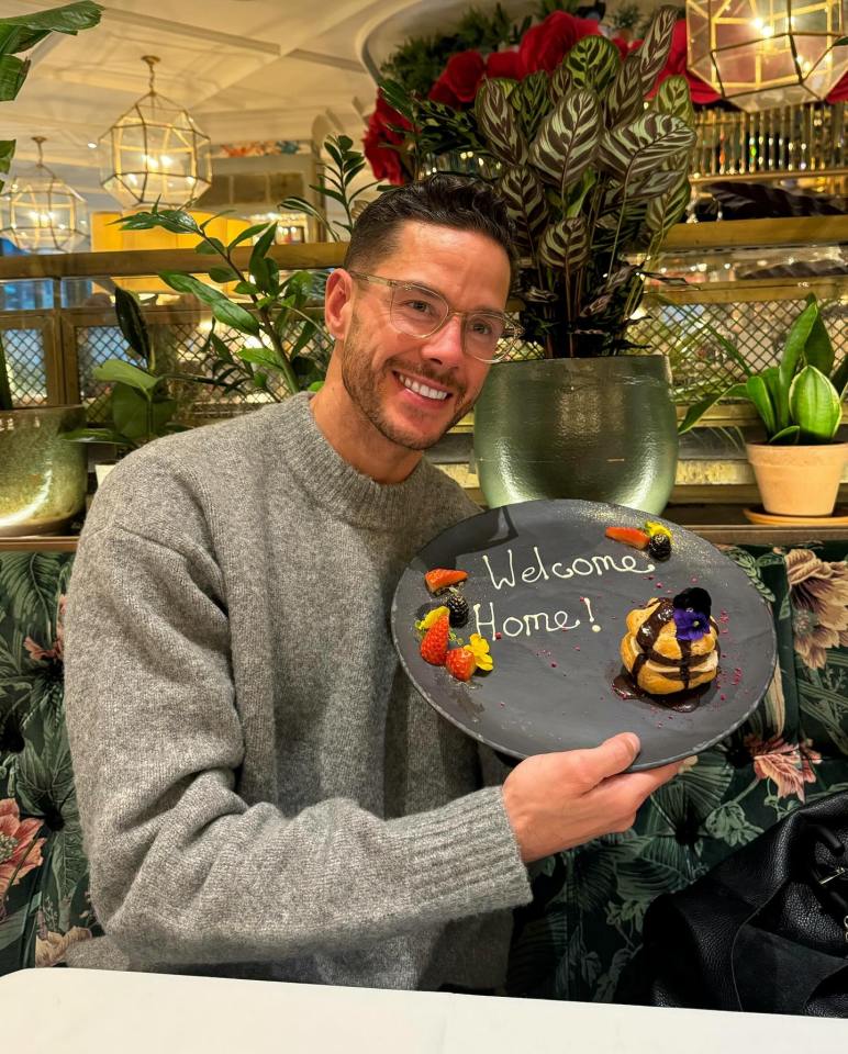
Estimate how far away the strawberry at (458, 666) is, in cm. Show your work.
Edge pixels: (460, 646), (460, 681)
Physical span ~ 3.5 cm
Span in the image = 681 - 646 = 35 px
Focal length ~ 950 px
Distance from the camera = focal length * physical span / span in the image = 950 * 3.5 / 35 = 95.0 cm
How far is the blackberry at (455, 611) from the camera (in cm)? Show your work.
Edge pixels: (452, 590), (462, 628)
Physical span ~ 4.2 cm
Span in the image = sqrt((462 - 452)**2 + (628 - 590)**2) = 39 px
Distance from the camera = focal length * physical span / span in the image = 950 * 4.2 / 39 = 102.3 cm
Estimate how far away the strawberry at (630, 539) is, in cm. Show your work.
Edge pixels: (606, 528), (649, 543)
Physical span ~ 5.3 cm
Span in the image = sqrt((649 - 606)**2 + (543 - 528)**2) = 46 px
Distance from the camera = focal length * physical span / span in the image = 950 * 5.3 / 46 = 109.5 cm
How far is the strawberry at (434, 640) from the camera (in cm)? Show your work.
Edge pixels: (445, 615), (431, 665)
Physical span ~ 5.4 cm
Span in the image = sqrt((445 - 431)**2 + (665 - 615)**2) = 52 px
Distance from the camera = focal length * physical span / span in the image = 950 * 5.4 / 52 = 98.7 cm
